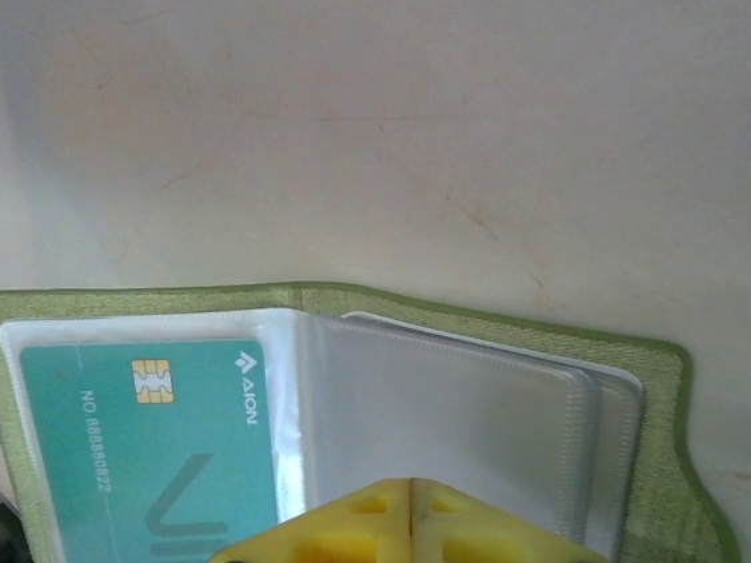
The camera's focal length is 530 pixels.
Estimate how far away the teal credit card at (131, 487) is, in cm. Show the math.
Actual size ≈ 5.3 cm
Endpoints: (51, 495), (272, 475)
Size in the image = √((272 − 51)² + (495 − 475)²) = 222 px
Distance = focal length × actual size / size in the image = 530 × 5.3 / 222 = 12.7 cm
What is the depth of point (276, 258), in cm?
14.0
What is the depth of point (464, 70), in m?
0.096
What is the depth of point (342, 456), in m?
0.141
